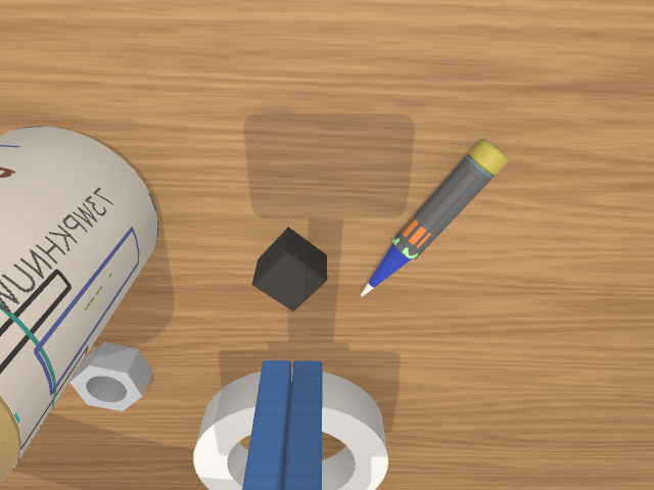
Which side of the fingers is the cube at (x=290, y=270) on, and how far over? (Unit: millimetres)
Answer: left 4 mm
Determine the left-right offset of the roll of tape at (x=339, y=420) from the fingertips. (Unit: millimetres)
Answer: right 18 mm
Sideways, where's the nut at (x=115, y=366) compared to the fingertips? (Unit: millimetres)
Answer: left 98 mm
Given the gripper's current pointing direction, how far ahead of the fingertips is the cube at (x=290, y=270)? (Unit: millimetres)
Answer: approx. 54 mm
